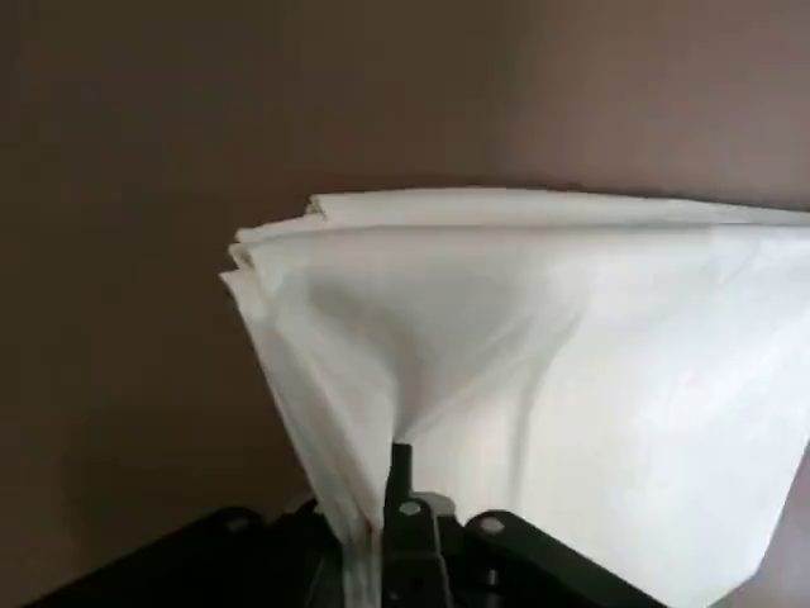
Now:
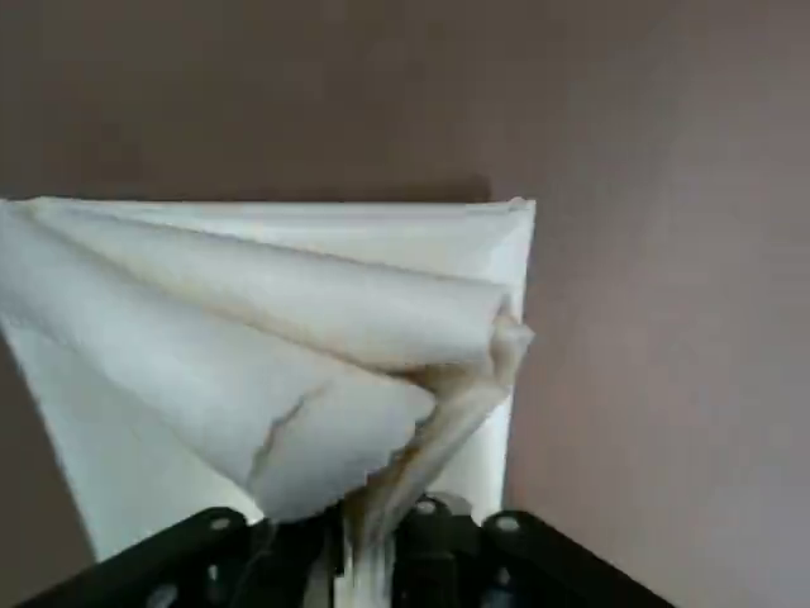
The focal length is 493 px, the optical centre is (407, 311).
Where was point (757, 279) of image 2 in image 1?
out of view
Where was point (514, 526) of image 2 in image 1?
on the gripper
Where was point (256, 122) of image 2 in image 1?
[480, 71]
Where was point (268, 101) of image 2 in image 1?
[494, 47]
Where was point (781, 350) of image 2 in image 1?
out of view
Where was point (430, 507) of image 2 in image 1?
on the gripper
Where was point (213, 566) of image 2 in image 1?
on the gripper
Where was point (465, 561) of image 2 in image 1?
on the gripper
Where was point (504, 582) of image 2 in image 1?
on the gripper
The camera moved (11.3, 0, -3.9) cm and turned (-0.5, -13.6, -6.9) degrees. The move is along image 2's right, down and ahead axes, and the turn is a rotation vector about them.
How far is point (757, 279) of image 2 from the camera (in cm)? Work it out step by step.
In image 1: out of view, so can't triangulate
Depth by eye ≈ 24.0 cm
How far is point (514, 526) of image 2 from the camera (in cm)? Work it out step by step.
In image 1: it moves with the camera, so can't triangulate
Depth by eye ≈ 10.2 cm
